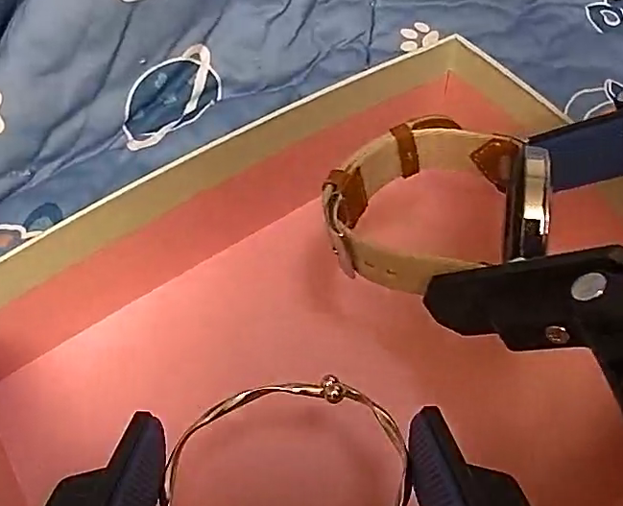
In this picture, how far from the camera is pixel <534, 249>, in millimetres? about 131 mm
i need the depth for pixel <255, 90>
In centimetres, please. about 24.7 cm
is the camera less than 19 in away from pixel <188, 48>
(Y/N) Y
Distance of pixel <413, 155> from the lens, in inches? about 6.7 in
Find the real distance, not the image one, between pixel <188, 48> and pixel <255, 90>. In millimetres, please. about 34 mm
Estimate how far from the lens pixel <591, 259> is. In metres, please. about 0.103 m
